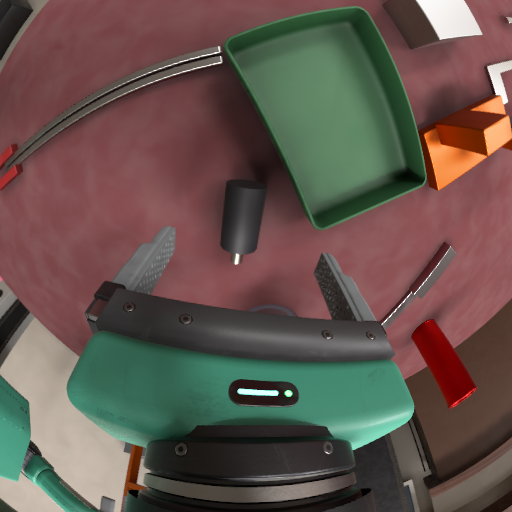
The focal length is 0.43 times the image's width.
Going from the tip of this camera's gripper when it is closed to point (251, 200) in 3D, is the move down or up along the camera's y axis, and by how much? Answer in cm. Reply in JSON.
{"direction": "up", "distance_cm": 4.1}

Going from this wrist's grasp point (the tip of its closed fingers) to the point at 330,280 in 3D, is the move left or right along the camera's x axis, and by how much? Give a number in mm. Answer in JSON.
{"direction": "right", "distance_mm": 56}

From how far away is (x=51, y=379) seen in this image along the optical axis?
134.2 centimetres

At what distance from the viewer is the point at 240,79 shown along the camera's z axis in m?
0.134

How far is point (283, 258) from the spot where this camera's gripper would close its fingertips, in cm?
8.6

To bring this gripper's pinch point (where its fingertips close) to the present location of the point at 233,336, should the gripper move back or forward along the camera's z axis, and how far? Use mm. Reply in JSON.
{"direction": "back", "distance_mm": 97}

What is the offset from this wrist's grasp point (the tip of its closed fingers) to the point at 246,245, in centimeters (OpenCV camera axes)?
(-0.3, -0.6, 3.0)

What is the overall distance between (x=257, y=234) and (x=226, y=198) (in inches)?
1.69

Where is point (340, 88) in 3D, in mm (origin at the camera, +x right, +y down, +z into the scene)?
(76, -151, 150)

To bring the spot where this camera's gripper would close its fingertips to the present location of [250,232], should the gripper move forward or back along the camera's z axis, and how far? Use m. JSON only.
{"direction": "forward", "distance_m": 0.024}

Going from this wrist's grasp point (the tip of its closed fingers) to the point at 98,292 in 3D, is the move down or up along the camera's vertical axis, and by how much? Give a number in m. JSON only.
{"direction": "down", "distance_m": 0.019}

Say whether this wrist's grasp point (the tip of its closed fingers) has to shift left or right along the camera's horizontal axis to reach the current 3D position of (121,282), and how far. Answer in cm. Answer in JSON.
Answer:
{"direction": "left", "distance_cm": 5.8}

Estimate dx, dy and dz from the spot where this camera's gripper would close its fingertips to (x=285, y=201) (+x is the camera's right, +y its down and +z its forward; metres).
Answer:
(0.034, -0.049, 0.045)

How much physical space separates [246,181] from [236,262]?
0.078m

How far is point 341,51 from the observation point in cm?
12.9

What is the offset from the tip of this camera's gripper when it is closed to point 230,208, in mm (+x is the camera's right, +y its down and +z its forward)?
(-15, -36, 15)

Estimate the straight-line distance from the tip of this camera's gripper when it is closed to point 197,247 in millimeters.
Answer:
89

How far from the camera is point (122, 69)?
0.429 feet

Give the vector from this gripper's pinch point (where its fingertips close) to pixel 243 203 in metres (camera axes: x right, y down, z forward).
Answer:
(-0.004, -0.038, 0.009)

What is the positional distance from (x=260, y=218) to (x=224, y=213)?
0.032 meters
